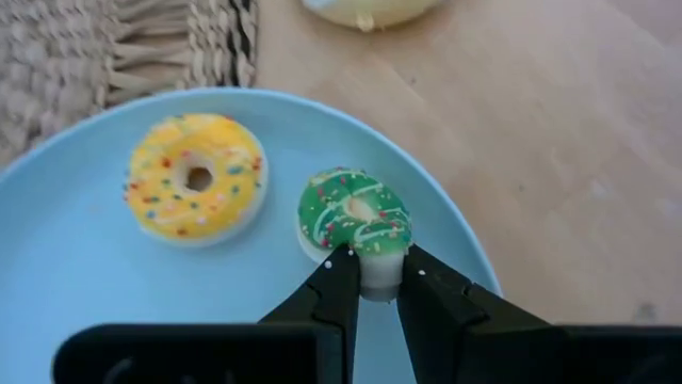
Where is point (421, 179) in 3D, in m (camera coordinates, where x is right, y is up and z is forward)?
(0.025, 0.006, 0.112)

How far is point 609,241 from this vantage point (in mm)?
118

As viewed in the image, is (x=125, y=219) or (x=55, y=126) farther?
(x=55, y=126)

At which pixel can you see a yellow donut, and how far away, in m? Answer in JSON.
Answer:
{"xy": [196, 178], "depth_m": 0.117}

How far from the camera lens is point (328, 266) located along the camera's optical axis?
84mm

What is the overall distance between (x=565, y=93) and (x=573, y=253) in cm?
6.3

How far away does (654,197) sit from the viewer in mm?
121

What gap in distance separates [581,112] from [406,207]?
3.19 inches

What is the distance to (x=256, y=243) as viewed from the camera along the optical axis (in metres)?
0.118

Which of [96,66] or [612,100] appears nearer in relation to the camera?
[612,100]

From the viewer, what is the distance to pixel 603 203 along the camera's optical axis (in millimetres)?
122

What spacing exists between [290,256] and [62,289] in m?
0.083

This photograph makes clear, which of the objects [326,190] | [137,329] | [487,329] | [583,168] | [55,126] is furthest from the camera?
[55,126]

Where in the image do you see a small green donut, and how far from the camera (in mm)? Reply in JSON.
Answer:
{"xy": [354, 222], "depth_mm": 100}

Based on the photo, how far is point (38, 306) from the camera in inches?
4.70

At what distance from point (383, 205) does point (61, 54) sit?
0.547 ft

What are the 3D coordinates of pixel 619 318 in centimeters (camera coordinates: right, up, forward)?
(8.8, -3.9, 11.0)

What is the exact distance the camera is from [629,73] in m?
0.136

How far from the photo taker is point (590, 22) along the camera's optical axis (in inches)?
5.69
